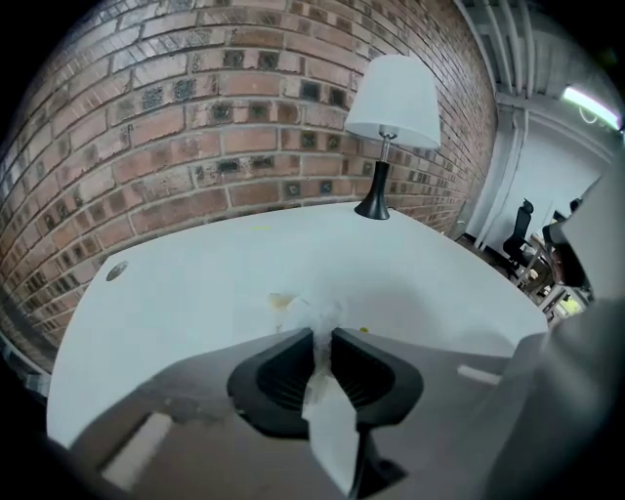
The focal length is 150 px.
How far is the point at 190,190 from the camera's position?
240 mm

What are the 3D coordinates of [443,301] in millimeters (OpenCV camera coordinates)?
(164, 61, 153)

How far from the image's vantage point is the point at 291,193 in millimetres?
360

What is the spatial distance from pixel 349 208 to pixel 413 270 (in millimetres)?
255

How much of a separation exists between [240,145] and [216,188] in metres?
0.104

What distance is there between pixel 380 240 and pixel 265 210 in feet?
0.908

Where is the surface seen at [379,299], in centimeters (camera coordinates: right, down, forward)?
(7.1, 5.1, 15.7)

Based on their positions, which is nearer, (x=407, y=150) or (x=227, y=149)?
(x=227, y=149)

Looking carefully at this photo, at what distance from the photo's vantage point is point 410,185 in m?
0.573

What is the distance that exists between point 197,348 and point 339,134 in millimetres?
485

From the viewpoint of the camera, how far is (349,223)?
317 mm

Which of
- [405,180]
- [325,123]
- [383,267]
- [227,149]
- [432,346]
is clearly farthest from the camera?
[405,180]

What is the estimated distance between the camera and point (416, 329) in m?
0.125

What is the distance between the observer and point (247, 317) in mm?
130

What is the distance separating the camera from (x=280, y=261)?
0.664ft

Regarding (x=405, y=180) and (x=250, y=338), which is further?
(x=405, y=180)

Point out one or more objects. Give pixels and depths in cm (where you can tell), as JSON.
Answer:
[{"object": "crumpled white tissue", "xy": [311, 315]}, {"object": "white table", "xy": [195, 294], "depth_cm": 14.3}, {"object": "white shade", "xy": [394, 103]}, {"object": "yellowish stain", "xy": [279, 302], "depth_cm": 15.0}, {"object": "brick wall", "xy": [176, 126]}]

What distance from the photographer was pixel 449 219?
3.735 ft
